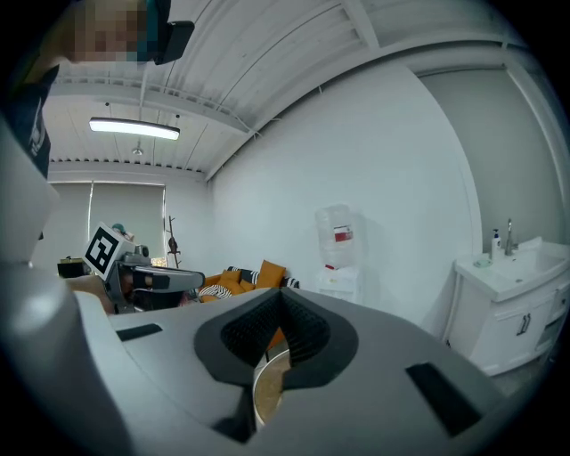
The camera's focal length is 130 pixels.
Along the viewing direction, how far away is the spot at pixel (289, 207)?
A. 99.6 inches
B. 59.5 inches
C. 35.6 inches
B
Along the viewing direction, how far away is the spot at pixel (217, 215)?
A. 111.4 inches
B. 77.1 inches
A
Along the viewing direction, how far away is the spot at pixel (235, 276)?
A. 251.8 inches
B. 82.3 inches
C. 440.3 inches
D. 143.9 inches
B
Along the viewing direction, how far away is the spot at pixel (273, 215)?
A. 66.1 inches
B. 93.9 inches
A
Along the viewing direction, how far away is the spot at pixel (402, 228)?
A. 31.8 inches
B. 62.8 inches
A
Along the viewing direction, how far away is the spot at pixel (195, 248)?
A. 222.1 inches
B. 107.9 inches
B
